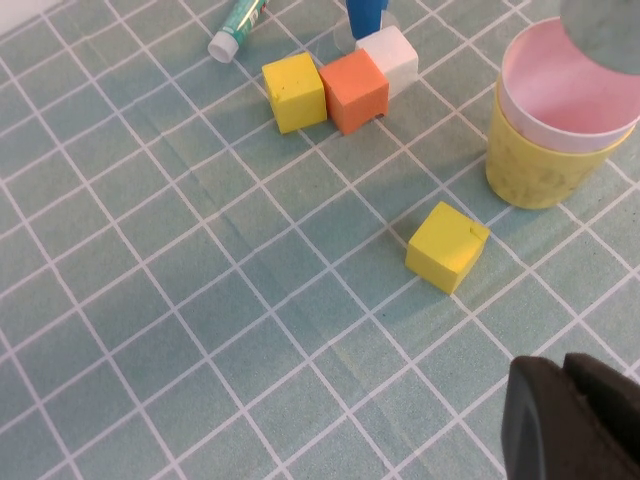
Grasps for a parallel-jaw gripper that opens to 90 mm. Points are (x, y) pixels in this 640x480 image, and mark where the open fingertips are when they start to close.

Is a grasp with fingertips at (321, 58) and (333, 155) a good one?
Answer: Yes

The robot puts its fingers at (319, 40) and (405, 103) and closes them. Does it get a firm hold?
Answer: No

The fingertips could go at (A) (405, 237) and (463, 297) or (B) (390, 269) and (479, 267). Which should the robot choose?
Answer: A

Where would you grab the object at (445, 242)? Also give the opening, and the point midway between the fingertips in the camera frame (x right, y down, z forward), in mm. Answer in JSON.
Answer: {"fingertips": [[405, 231], [484, 281]], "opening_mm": 58, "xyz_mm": [76, 5, 384]}

